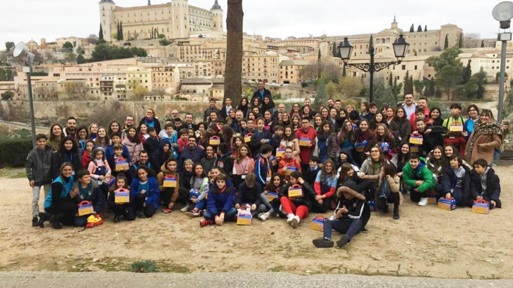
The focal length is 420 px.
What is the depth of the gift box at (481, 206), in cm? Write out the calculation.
Endpoints: (472, 206), (489, 206)
Real size: about 25.7 cm
Size in the image = 489 - 472 = 17 px
Depth = focal length * real size / size in the image = 420 * 25.7 / 17 = 634.9 cm
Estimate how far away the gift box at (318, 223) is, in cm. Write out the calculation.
Endpoints: (319, 214), (316, 230)
Real size: about 21.6 cm
Size in the image = sqrt((319 - 316)^2 + (230 - 214)^2) = 16 px
Depth = focal length * real size / size in the image = 420 * 21.6 / 16 = 567.0 cm
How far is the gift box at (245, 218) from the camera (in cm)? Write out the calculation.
Endpoints: (244, 209), (244, 225)
Real size: about 22.6 cm
Size in the image = 225 - 209 = 16 px
Depth = focal length * real size / size in the image = 420 * 22.6 / 16 = 593.2 cm
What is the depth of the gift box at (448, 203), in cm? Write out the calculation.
Endpoints: (437, 203), (456, 203)
Real size: about 28.7 cm
Size in the image = 456 - 437 = 19 px
Depth = focal length * real size / size in the image = 420 * 28.7 / 19 = 634.4 cm
